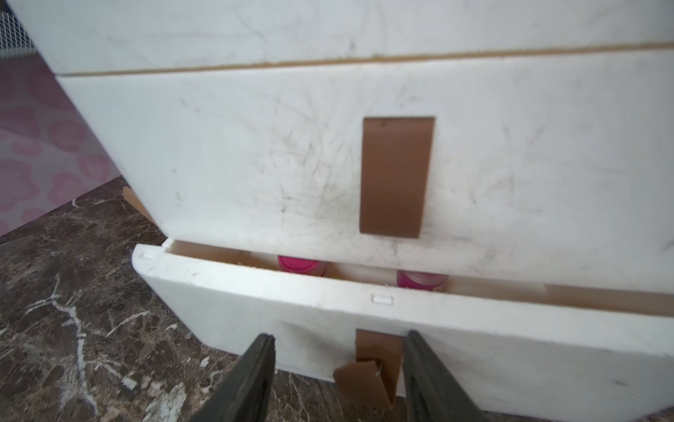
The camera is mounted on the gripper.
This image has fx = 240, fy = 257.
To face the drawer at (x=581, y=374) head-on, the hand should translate 10.3cm to the right and 1.2cm down.
